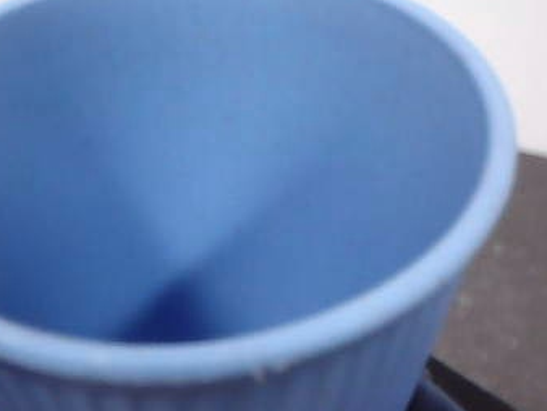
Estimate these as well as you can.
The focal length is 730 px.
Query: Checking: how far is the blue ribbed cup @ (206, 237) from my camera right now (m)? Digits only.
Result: 0.140
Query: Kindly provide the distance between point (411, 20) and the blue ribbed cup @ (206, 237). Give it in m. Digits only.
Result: 0.061
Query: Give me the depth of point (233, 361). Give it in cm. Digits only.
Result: 5.9
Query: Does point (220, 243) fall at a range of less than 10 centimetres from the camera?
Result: No
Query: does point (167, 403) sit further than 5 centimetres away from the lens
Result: Yes
